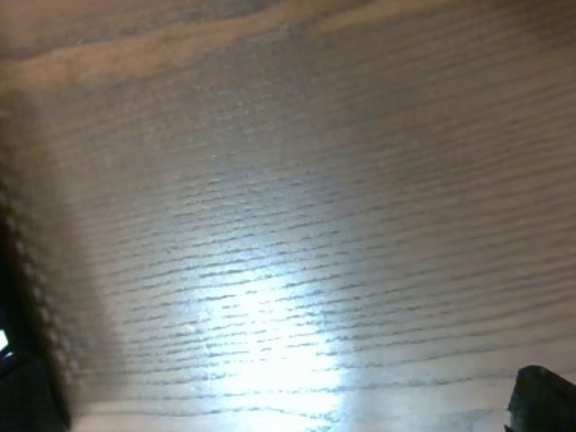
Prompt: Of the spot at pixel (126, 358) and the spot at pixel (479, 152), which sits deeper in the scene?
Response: spot at pixel (126, 358)

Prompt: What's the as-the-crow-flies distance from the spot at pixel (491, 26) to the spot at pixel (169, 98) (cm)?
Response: 13.0

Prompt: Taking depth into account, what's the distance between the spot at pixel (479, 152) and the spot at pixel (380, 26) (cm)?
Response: 6.3

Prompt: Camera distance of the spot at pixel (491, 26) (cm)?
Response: 18.6

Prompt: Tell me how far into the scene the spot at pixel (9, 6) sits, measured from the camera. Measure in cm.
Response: 20.5

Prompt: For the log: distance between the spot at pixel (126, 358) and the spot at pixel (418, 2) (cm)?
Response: 21.1

